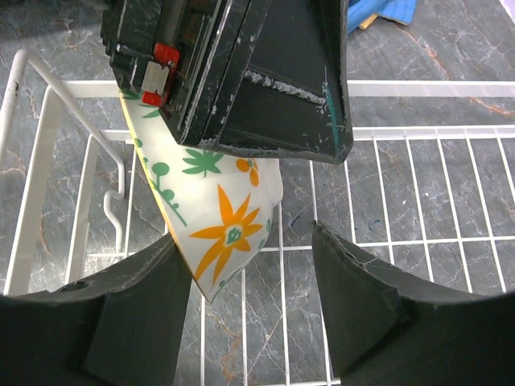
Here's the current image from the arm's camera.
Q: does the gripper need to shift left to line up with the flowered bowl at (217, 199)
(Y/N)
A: Y
